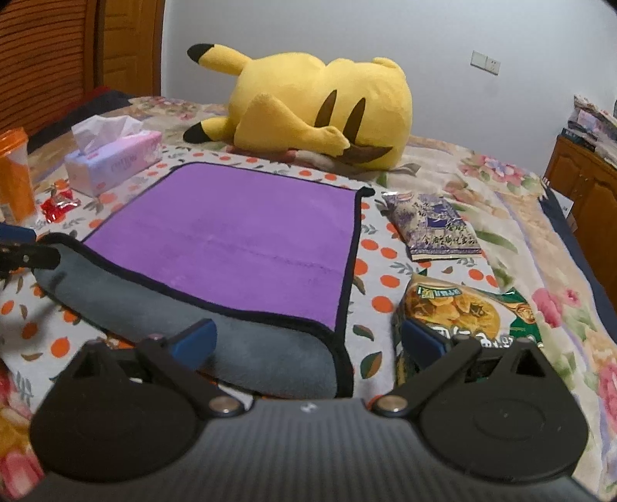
Question: Along the viewing direction, how far away is the point at (488, 310) (mm)? Return JSON.
Answer: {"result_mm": 205}

Question: How far is the point at (524, 203) from the point at (453, 449) (mm)? Return JSON.
Answer: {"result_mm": 788}

Question: How much distance separates the camera from the point at (479, 258) (mm)? Return JSON.
Answer: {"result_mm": 336}

Question: Depth to the point at (524, 203), please. [mm] Return JSON.
Answer: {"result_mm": 588}

